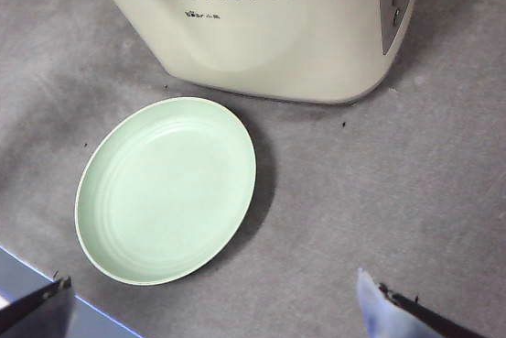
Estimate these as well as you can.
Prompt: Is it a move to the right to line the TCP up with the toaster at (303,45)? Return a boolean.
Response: true

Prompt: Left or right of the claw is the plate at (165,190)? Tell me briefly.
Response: The plate at (165,190) is positioned to the gripper's left.

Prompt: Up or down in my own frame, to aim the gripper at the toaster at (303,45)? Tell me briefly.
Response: Move the gripper up.

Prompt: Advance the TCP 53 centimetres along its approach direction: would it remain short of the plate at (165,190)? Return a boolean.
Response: false

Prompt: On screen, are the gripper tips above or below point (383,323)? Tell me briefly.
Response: In the image, the gripper tips are above point (383,323).

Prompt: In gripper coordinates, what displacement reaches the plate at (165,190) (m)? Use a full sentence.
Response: The gripper should go 0.056 metres to the left, 0.064 metres down and 0.287 metres forward.

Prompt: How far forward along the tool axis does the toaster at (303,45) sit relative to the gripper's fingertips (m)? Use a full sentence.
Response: The gripper's remaining advance to be level with the toaster at (303,45) is 0.225 metres.

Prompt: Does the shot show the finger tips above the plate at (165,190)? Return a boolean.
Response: False.

